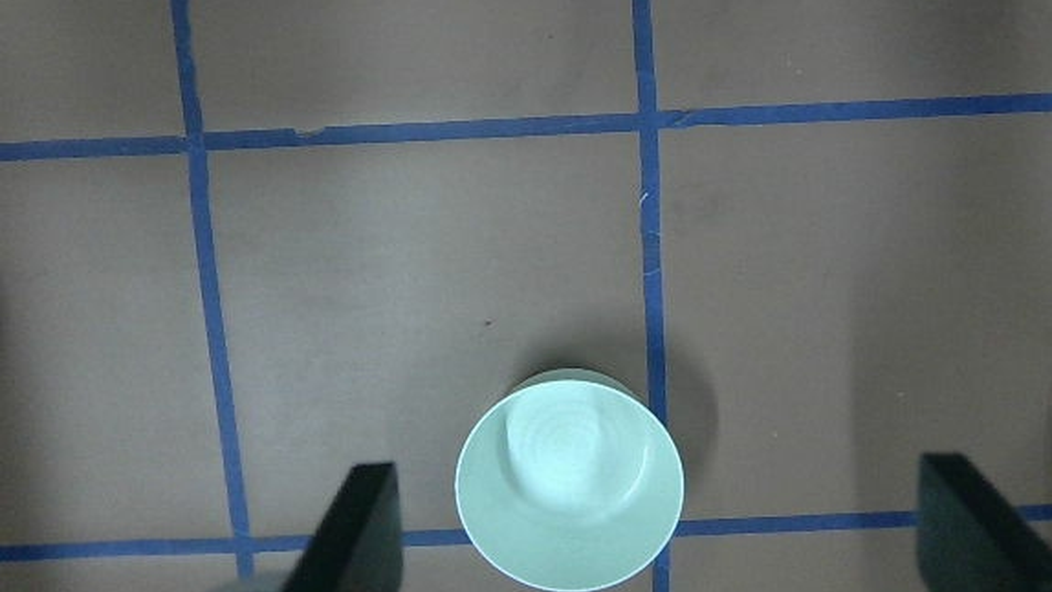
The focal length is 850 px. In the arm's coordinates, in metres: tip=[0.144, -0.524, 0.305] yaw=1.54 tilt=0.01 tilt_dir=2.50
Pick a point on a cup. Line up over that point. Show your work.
Cup: pixel (569, 468)
Spot straight below the gripper: (612, 227)
Error right in the picture ≈ -0.027 m
Error up in the picture ≈ -0.139 m
Picture right, in the arm's axes = (cos(yaw), sin(yaw)) = (cos(1.54), sin(1.54)) = (0.031, 1.000)
Picture up, in the arm's axes = (-sin(yaw), cos(yaw)) = (-1.000, 0.031)
Move = error right × picture right + error up × picture up = -0.027 × (0.031, 1.000) + (-0.139) × (-1.000, 0.031) = (0.138, -0.031) m
Target = tip + move = (0.144, -0.524) + (0.138, -0.031) = (0.282, -0.555) m
Length of the move = √(0.138² + (-0.031)²) = 0.141 m
Already lined up (within 0.02 m)? 0.141 ≥ 0.02, so no
